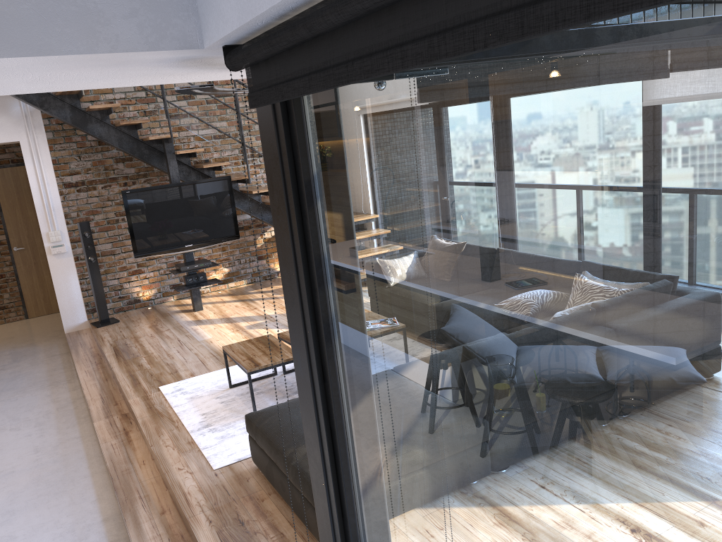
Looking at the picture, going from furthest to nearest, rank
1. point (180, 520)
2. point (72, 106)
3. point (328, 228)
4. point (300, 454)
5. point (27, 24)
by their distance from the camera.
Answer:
1. point (72, 106)
2. point (180, 520)
3. point (300, 454)
4. point (328, 228)
5. point (27, 24)

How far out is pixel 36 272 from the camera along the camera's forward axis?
28.8ft

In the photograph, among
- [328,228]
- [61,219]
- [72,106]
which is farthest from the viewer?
[61,219]

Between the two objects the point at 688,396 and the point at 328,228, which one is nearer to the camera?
the point at 688,396

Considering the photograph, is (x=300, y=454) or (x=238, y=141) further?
(x=238, y=141)

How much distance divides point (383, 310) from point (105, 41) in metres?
0.70

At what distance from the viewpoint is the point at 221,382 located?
5.06 meters

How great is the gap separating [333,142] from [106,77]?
660 millimetres

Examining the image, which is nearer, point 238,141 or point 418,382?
point 418,382

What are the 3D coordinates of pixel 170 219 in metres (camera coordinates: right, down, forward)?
(-2.11, -0.68, 6.92)

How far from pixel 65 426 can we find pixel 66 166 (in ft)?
11.2

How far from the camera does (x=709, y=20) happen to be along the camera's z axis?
53 cm

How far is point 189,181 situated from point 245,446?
14.2 ft

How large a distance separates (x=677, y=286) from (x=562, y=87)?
0.24m

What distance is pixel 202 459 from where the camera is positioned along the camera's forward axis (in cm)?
387

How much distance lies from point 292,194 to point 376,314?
0.34m

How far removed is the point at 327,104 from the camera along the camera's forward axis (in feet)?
3.85

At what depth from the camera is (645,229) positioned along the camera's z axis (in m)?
0.63

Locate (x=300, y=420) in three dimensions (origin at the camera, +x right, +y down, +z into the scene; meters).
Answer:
(-0.33, 0.76, 3.38)

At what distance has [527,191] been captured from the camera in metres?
0.76

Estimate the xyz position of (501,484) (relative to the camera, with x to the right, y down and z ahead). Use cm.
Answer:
(21, 31, 94)

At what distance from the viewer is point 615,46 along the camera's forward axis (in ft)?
2.01

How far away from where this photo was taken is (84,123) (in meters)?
6.80
